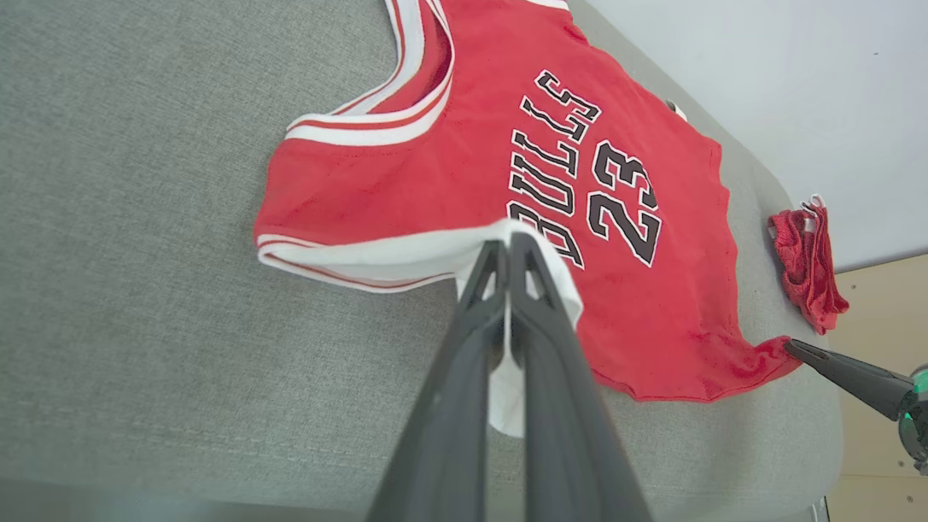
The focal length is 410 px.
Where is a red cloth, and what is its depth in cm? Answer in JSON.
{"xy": [807, 266], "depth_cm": 49.1}
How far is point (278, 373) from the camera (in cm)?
17.8
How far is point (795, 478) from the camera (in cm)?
42.0
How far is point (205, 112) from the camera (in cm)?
18.0
